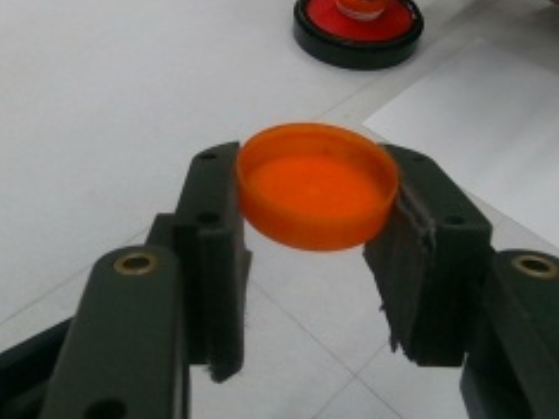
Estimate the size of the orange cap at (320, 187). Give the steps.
True span ~ 3.2 cm
Edge pixels: (240, 187), (399, 187)
Span in pixels = 399 - 240 = 159 px
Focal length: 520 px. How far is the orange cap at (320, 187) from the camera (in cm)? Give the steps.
Distance from the camera = focal length * true span / span in pixels = 520 * 3.2 / 159 = 10.5 cm
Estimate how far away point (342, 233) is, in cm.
9.6
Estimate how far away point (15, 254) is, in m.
0.185
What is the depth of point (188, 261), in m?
0.085
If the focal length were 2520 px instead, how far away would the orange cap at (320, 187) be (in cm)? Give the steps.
Distance from the camera = focal length * true span / span in pixels = 2520 * 3.2 / 159 = 50.7 cm
